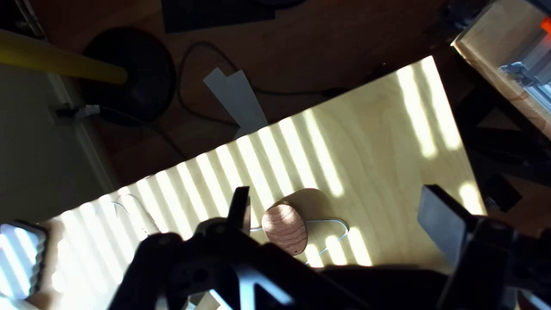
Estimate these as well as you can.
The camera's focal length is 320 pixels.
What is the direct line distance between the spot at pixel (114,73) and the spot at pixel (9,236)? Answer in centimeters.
~76.8 centimeters
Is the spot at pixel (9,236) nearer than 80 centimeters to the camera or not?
yes
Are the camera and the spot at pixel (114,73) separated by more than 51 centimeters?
yes
